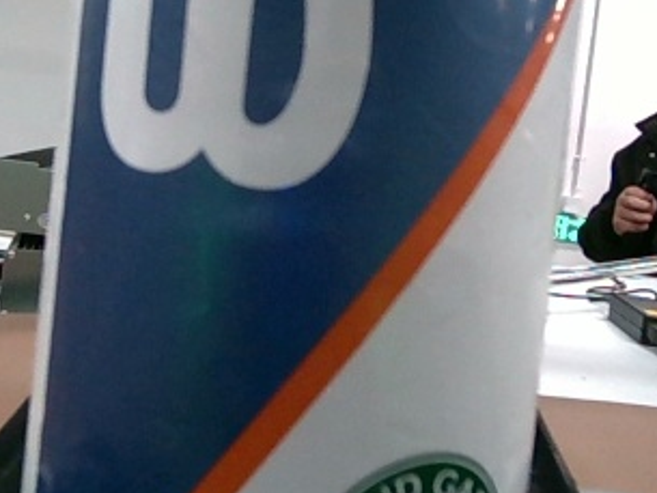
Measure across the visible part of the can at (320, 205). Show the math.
True size ≈ 6.3 cm
Endpoints: (56, 180), (549, 228)
Apparent size = √((549 − 56)² + (228 − 180)²) = 495 px
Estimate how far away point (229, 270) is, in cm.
9.3
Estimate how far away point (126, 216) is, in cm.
9.7
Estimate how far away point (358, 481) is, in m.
0.10
